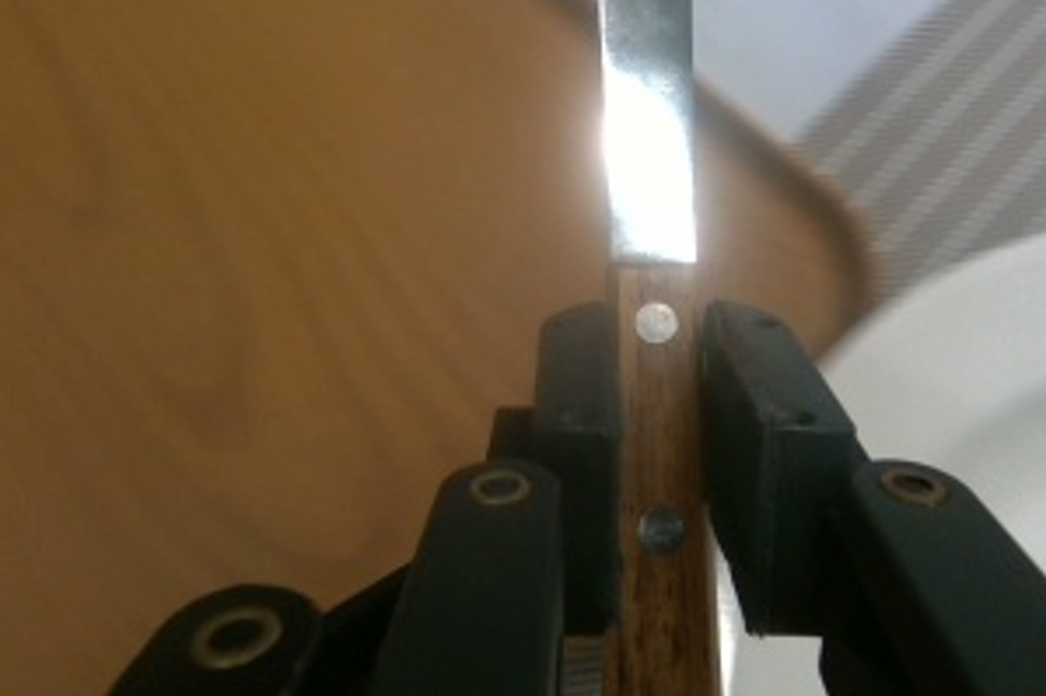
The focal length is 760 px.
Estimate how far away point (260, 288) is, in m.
0.198
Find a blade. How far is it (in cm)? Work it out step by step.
Location: (631, 141)
Edges: (604, 84), (692, 83)
Apparent span = √((692 − 604)² + (84 − 83)²) = 88 px
Real span ≈ 1.1 cm
Distance from the camera = focal length × real span / apparent span = 760 × 1.1 / 88 = 9.5 cm
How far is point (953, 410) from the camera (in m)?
0.153
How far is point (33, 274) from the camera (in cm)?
20.2
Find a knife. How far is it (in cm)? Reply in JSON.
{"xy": [659, 669], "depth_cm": 8.5}
